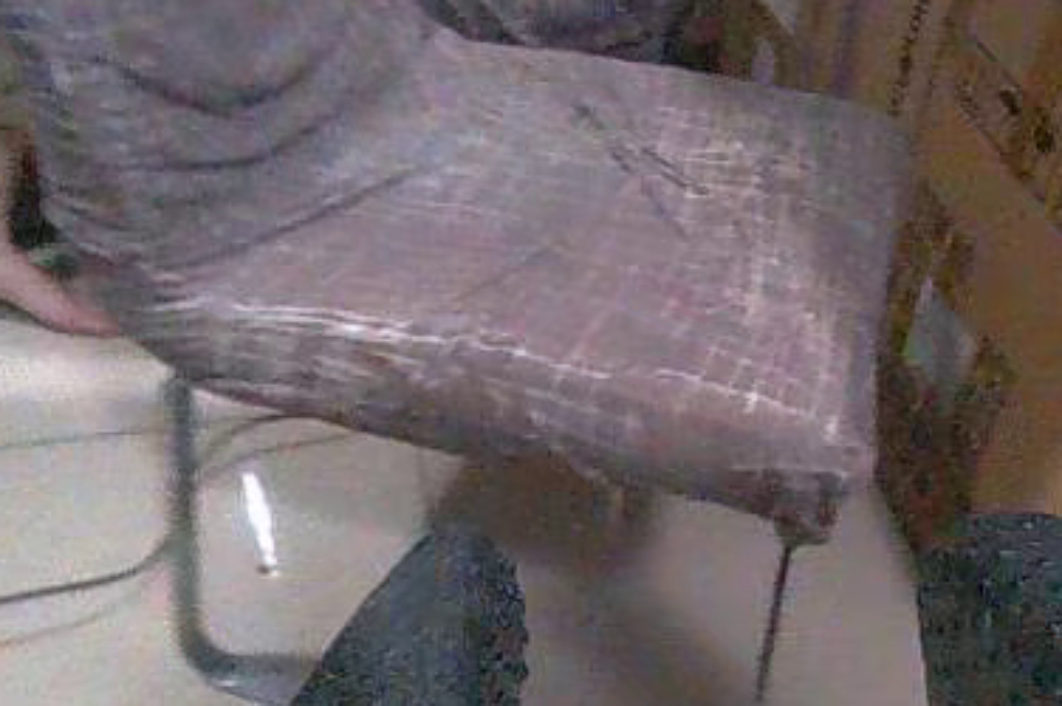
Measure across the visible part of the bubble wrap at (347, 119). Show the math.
Actual size ≈ 50.6 cm
Edges: (11, 39), (890, 250)
Size in pixels = √((890 − 11)² + (250 − 39)²) = 904 px
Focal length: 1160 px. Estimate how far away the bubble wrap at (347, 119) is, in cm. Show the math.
Distance = focal length × actual size / size in pixels = 1160 × 50.6 / 904 = 64.9 cm
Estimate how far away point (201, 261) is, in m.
0.67
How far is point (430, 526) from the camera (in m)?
1.07
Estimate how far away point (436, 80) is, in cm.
84.2
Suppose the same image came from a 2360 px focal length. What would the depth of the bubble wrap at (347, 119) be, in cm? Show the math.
Distance = focal length × actual size / size in pixels = 2360 × 50.6 / 904 = 132.1 cm
